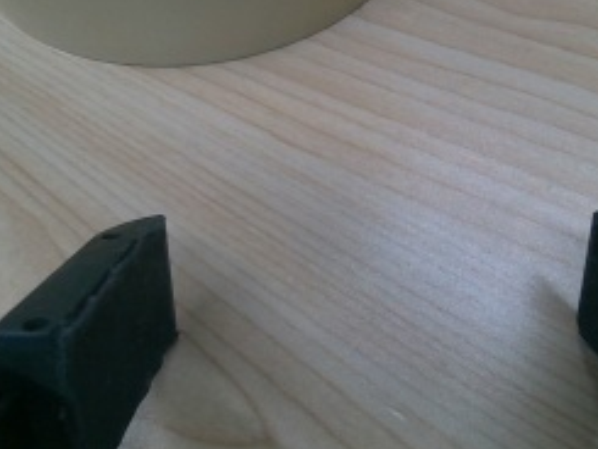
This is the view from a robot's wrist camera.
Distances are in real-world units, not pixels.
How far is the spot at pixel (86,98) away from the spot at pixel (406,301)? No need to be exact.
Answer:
The distance is about 9 cm.
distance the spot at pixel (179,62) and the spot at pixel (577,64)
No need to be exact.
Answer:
Approximately 10 cm.
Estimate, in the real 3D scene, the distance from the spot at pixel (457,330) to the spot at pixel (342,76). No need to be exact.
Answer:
Just about 7 cm.
